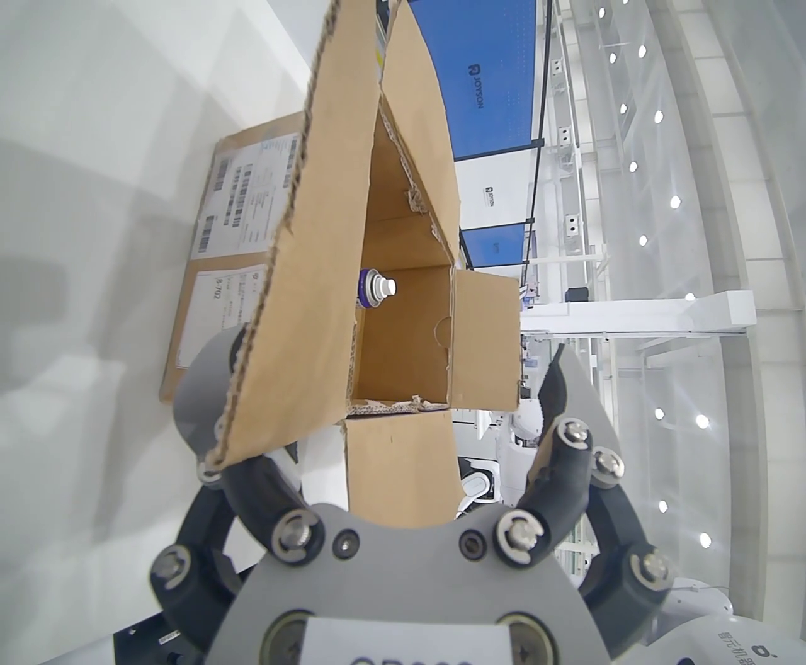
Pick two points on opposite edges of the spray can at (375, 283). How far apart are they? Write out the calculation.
Real size ~ 4.1 cm
Endpoints: (375, 269), (377, 305)
Apparent size = sqrt((377 - 375)**2 + (305 - 269)**2) = 36 px
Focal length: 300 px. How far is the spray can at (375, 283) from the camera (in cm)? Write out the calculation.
Depth = focal length * real size / apparent size = 300 * 4.1 / 36 = 34.2 cm
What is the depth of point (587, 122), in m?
5.704
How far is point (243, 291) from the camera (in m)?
0.217
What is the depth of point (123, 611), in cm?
18.9
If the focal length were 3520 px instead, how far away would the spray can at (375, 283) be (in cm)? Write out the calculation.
Depth = focal length * real size / apparent size = 3520 * 4.1 / 36 = 400.9 cm
